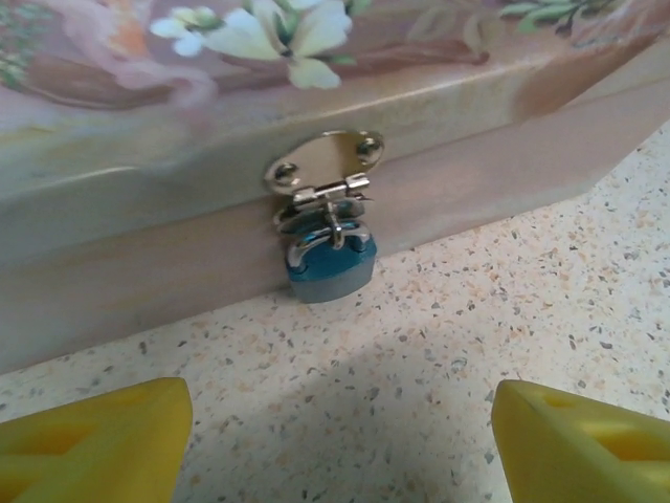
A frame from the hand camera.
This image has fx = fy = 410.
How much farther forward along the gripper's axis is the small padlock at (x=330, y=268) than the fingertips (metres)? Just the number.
0.031

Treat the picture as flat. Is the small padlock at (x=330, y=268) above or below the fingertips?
above

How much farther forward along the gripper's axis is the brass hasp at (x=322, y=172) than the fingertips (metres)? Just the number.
0.008

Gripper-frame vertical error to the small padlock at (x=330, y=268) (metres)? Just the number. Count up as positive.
0.017

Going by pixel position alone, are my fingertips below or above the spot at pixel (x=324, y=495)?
above

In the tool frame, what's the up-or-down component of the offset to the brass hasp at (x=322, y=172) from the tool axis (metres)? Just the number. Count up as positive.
0.051

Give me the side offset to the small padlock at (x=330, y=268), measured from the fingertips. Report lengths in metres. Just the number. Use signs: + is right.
-0.003

